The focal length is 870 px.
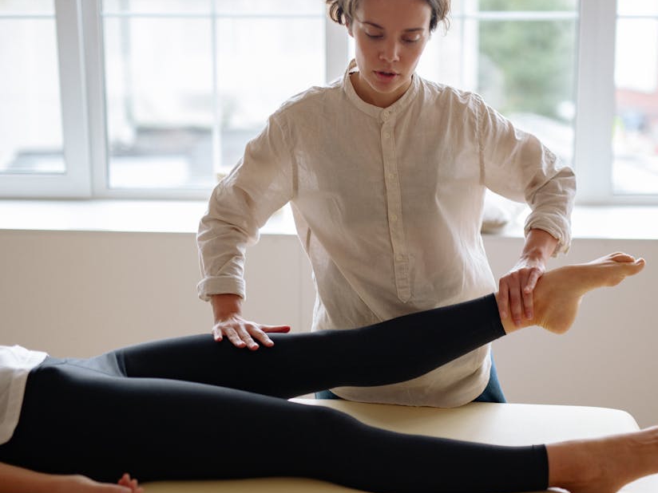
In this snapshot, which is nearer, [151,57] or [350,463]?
[350,463]

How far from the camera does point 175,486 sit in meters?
1.61

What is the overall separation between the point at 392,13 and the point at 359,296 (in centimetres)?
57

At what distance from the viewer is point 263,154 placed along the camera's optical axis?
1.78 metres

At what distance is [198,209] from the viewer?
115 inches

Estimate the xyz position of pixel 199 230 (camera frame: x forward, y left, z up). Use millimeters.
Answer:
(1841, 271, 33)

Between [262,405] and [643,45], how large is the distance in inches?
74.2

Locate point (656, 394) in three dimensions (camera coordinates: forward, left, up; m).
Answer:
(2.47, -0.94, -0.43)

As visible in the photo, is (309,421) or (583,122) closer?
(309,421)

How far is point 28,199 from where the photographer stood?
3105 mm

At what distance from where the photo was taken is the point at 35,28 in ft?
9.95

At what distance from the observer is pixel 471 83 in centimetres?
287

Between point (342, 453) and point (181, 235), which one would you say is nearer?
point (342, 453)

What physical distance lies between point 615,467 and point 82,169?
7.02 feet

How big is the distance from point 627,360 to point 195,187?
5.06 ft

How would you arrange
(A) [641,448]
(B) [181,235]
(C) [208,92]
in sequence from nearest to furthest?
(A) [641,448], (B) [181,235], (C) [208,92]

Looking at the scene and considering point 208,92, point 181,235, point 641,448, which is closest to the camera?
point 641,448

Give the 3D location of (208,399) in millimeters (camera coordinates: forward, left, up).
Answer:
(1621, 220, -281)

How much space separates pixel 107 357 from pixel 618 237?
1413 mm

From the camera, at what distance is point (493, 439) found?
1708 mm

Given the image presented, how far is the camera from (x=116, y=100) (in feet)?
10.1

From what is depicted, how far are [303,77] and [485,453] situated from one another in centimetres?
174

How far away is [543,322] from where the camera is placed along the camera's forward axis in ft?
5.65
